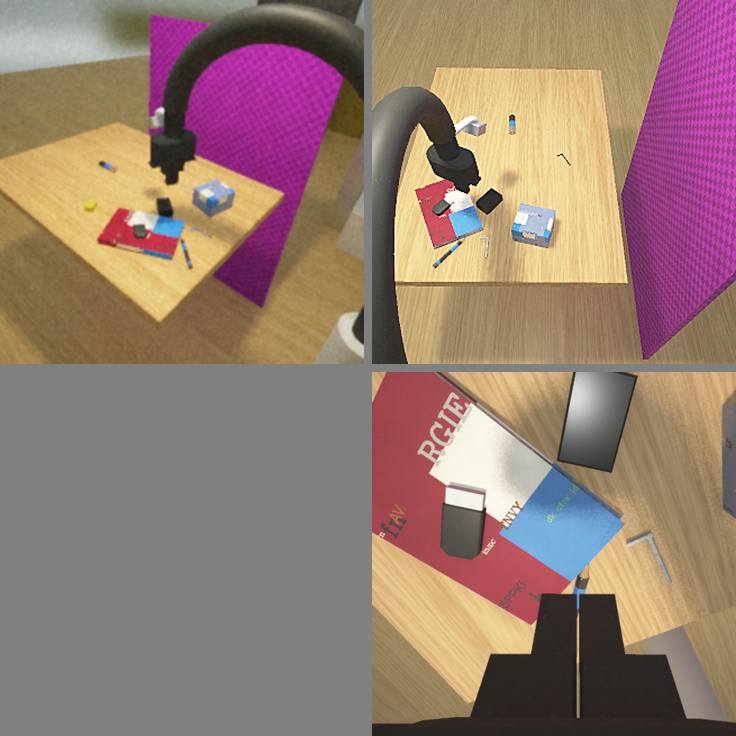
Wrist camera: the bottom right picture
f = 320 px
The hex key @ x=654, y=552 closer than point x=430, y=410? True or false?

false

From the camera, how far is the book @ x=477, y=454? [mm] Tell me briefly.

The book @ x=477, y=454 appears at a camera distance of 205 millimetres.

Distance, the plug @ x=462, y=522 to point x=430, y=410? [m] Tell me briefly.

From the plug @ x=462, y=522 to point x=430, y=410 it is 0.069 metres.

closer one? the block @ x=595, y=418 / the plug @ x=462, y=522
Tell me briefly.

Weighing the block @ x=595, y=418 against the plug @ x=462, y=522 for camera distance, the nearer is the block.

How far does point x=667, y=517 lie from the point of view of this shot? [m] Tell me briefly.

Point x=667, y=517 is at a depth of 0.236 metres.

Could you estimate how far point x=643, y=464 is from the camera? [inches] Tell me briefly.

Seen from the camera, point x=643, y=464 lies at a depth of 8.6 inches.

